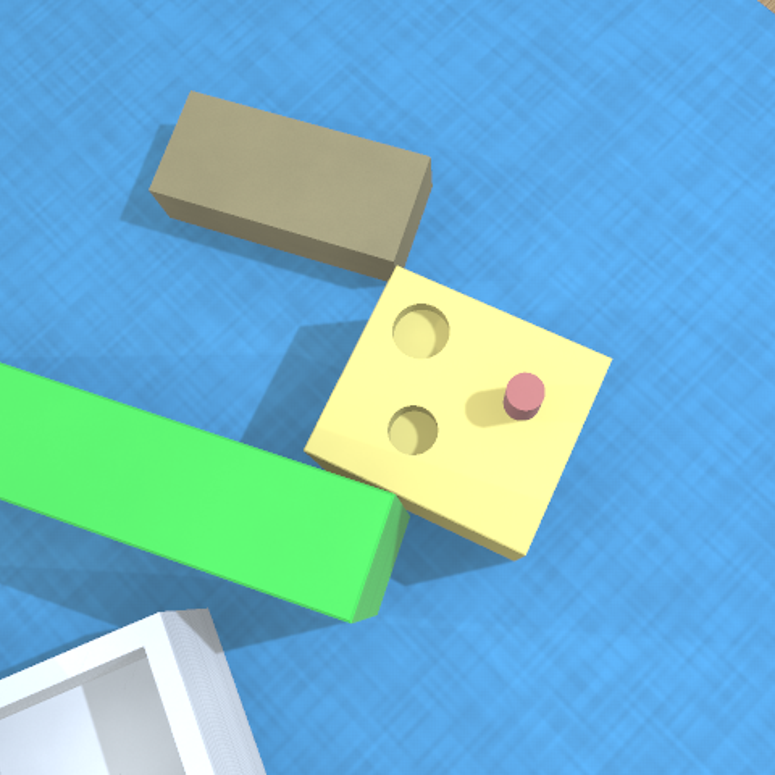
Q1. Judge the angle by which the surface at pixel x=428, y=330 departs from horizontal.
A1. 0 degrees

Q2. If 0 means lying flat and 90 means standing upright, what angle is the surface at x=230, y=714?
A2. 90 degrees

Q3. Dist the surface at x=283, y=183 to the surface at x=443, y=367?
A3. 11 cm

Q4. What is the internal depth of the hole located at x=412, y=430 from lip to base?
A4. 1 cm

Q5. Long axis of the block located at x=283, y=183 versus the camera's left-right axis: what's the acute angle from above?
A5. 19 degrees

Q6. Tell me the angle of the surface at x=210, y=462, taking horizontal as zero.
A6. 0 degrees

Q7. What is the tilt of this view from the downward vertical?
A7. 14 degrees

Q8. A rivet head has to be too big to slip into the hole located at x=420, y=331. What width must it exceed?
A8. 2 cm

